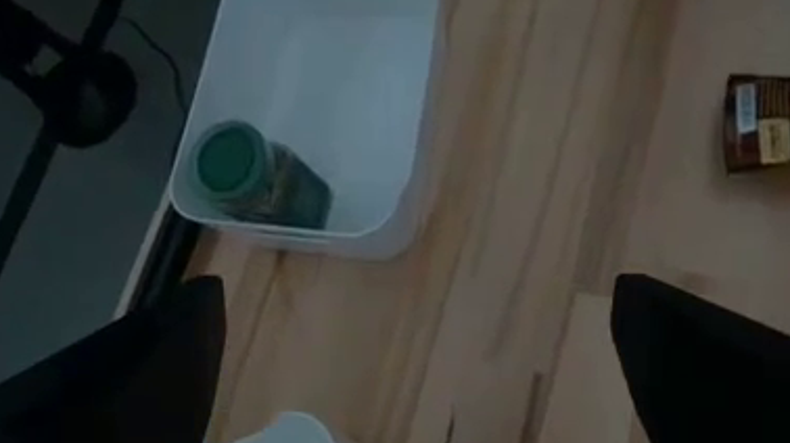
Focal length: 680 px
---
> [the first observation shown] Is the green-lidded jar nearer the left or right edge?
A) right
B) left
B
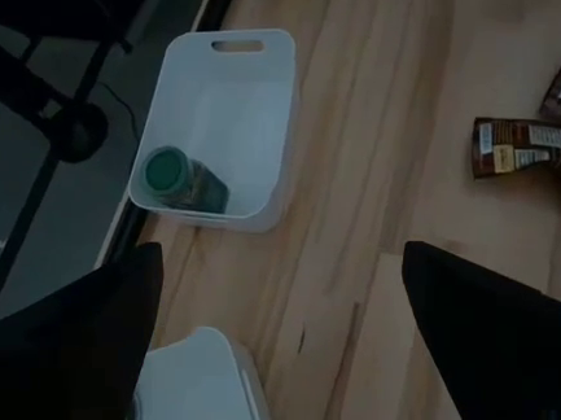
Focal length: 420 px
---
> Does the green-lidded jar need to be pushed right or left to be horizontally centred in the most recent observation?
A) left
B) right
B
